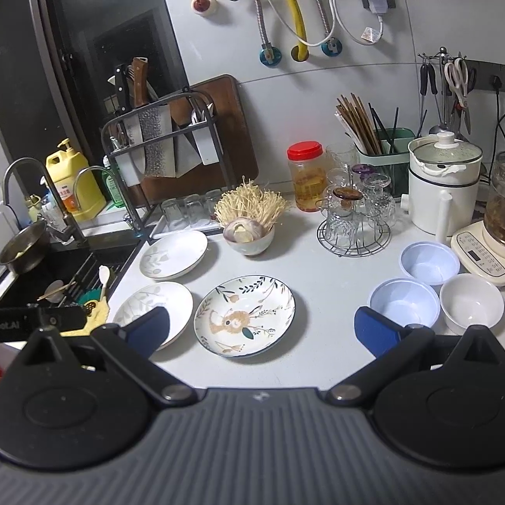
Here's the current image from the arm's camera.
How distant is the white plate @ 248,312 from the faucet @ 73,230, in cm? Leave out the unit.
78.8
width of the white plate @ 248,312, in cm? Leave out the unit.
18.1
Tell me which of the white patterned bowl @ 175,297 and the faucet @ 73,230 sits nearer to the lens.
white patterned bowl
